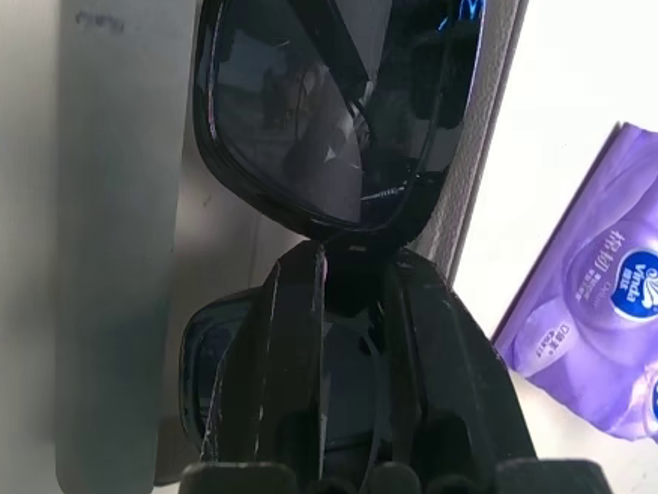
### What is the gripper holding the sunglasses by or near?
The bridge between the lenses

### Give me the range from the camera to the black sunglasses at (x=343, y=83). Measure in mm. Number only.
113

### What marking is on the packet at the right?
It has a blue oval logo with the word Vinda in white.

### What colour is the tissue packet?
Purple

